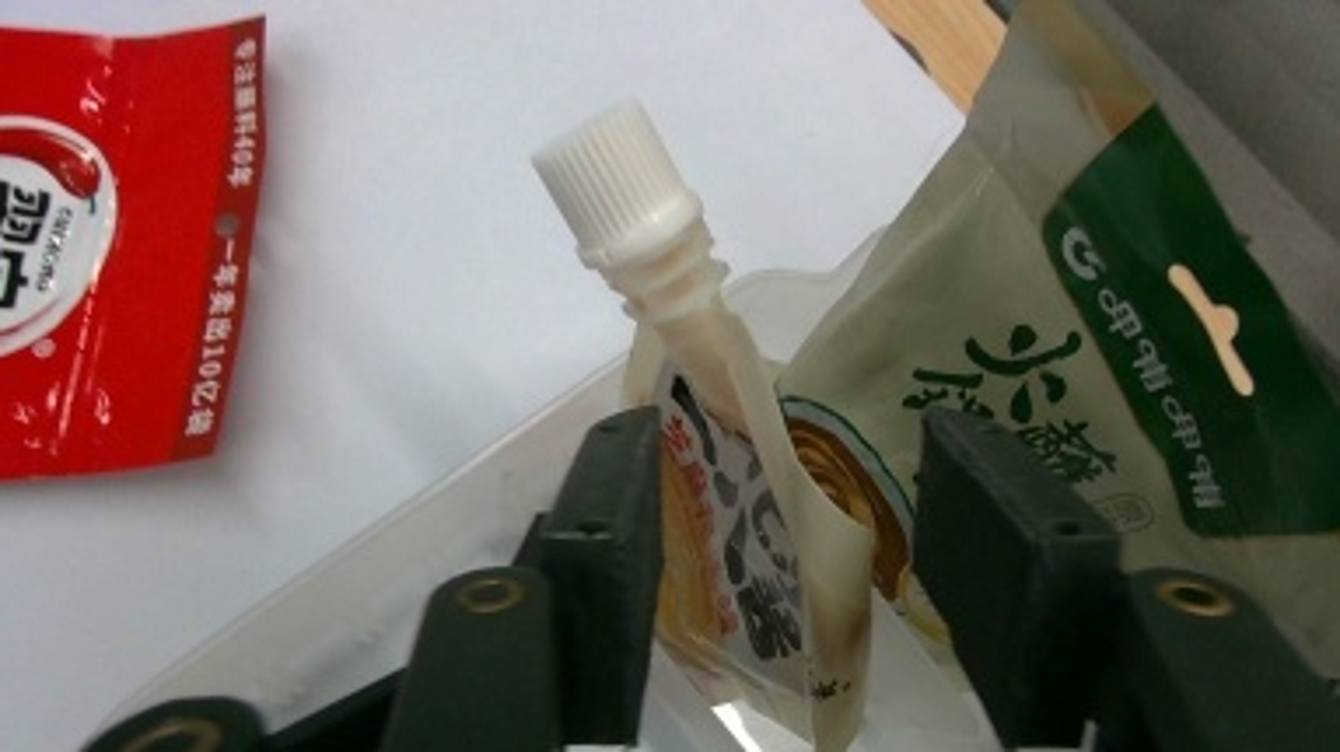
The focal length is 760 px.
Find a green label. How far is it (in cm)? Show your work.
Position in the image: (1275, 466)
Endpoints: (1082, 177), (1314, 530)
Size in the image = √((1314 - 1082)² + (530 - 177)²) = 422 px
Physical size ≈ 7.1 cm
Depth = focal length × physical size / size in the image = 760 × 7.1 / 422 = 12.8 cm
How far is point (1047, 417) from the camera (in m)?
0.17
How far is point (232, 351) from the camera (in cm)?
21.6
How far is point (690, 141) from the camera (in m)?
0.30
